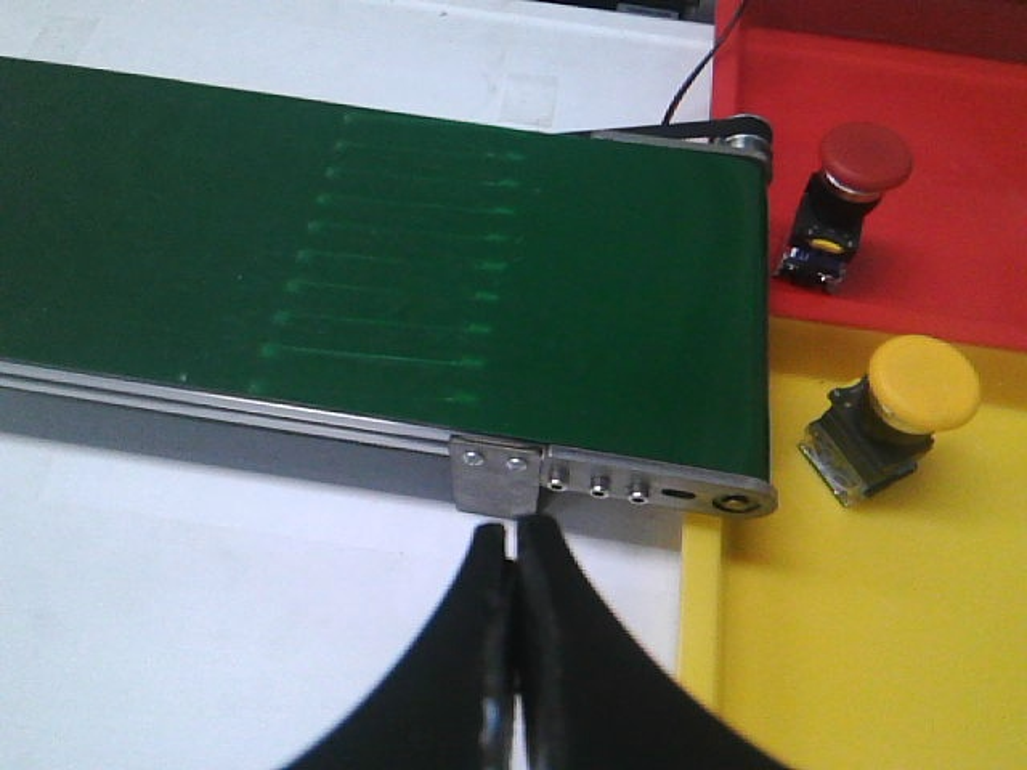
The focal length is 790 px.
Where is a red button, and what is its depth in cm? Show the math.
Location: (864, 156)
Edges: (822, 158), (912, 158)
Apparent size = 912 - 822 = 90 px
True size ≈ 3.7 cm
Depth = focal length × true size / apparent size = 790 × 3.7 / 90 = 32.5 cm
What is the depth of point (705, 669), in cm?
27.8
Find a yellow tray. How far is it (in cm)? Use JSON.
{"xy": [854, 637], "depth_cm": 30.9}
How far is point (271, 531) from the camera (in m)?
0.327
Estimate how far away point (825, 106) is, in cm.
45.9
